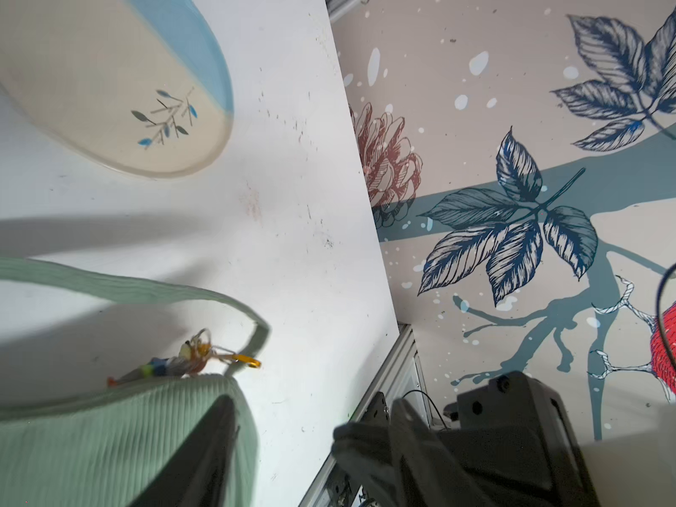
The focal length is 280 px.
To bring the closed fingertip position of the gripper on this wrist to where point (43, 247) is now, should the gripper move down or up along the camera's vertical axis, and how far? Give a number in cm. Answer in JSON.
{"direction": "up", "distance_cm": 5.2}

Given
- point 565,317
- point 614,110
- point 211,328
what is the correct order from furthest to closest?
point 565,317, point 614,110, point 211,328

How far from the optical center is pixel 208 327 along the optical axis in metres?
0.295

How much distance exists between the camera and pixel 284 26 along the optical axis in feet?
1.456

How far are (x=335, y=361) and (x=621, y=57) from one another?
607 mm

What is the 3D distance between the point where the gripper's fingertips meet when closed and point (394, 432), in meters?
0.027

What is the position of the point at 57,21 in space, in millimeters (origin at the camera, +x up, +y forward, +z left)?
(169, 200, 219)

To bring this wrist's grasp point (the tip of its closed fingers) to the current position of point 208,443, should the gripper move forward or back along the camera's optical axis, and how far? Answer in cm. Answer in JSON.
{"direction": "back", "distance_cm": 2.5}

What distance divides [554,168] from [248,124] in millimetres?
519

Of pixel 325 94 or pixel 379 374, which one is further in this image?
pixel 379 374

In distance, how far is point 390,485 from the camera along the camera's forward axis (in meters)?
0.112

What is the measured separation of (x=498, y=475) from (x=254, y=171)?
13.94 inches

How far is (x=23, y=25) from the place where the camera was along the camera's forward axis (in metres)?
0.184

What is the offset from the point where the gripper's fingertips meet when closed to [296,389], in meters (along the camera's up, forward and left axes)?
(-0.129, 0.303, 0.051)

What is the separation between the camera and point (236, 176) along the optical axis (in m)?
0.341

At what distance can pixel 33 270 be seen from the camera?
18.6cm

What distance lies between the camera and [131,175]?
0.240 metres

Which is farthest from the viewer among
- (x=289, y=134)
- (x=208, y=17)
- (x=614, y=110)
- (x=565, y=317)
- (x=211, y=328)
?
(x=565, y=317)

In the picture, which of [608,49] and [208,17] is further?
[608,49]

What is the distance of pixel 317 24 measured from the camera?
0.520 meters

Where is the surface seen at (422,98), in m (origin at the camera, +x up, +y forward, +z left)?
(0.296, 0.591, -0.170)

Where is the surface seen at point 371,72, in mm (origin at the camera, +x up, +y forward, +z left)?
(373, 626, -71)

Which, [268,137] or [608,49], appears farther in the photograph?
[608,49]

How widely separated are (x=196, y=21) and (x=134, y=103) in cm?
12.8

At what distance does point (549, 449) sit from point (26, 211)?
12.96 inches

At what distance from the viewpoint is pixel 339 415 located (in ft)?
1.564

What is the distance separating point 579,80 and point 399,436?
23.98 inches
